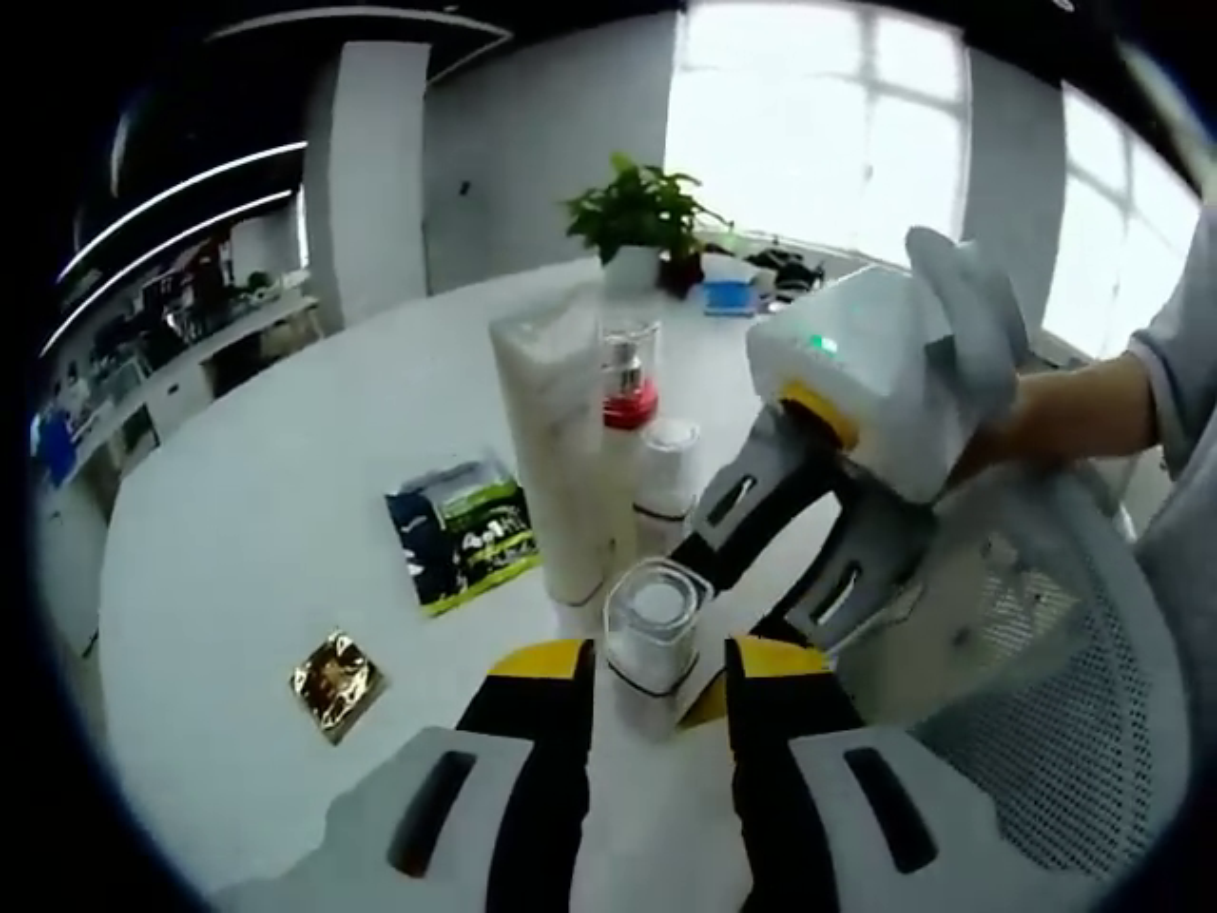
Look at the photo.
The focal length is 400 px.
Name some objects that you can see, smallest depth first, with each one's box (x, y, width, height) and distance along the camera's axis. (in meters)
- white plastic tube: [491, 295, 121, 331]; 0.133 m
- black green snack packet: [386, 458, 154, 158]; 0.286 m
- green potted plant: [565, 152, 161, 145]; 0.806 m
- blue box: [702, 282, 53, 34]; 0.811 m

